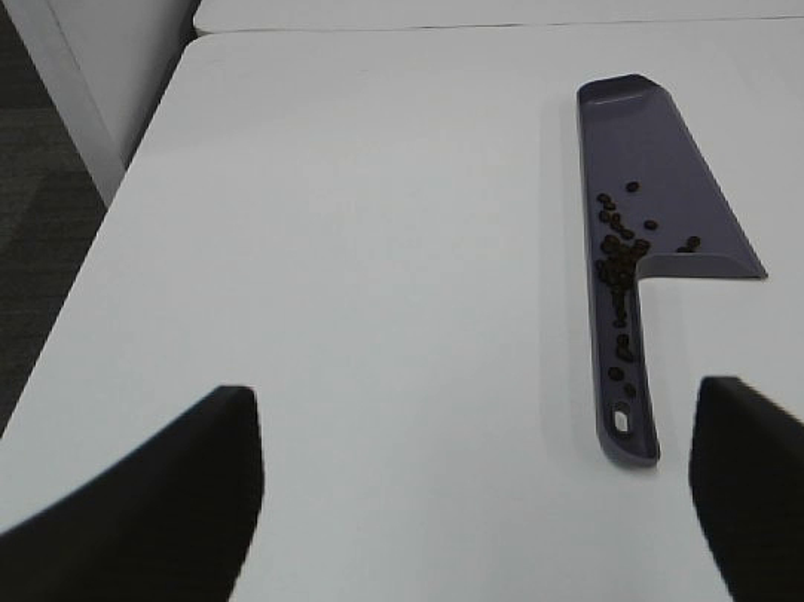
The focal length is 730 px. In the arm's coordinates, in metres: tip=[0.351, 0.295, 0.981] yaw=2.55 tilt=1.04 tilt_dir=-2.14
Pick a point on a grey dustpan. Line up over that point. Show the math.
Grey dustpan: at (654, 189)
Going straight down, the gripper lands: below the image
Offset right in the image: about 0.129 m
Offset up in the image: about 0.305 m
Image right, in the arm's axes = (cos(yaw), sin(yaw)) = (cos(2.55), sin(2.55)) = (-0.830, 0.558)
Image up, in the arm's axes = (-sin(yaw), cos(yaw)) = (-0.558, -0.830)
Move = offset right * image right + offset up * image up = 0.129 * (-0.830, 0.558) + 0.305 * (-0.558, -0.830) = (-0.277, -0.181) m
Target = tip + move = (0.351, 0.295) + (-0.277, -0.181) = (0.074, 0.114) m
Distance to move = sqrt((-0.277)^2 + (-0.181)^2) = 0.331 m
Lined up already (within 0.02 m)? 0.331 >= 0.02, so no
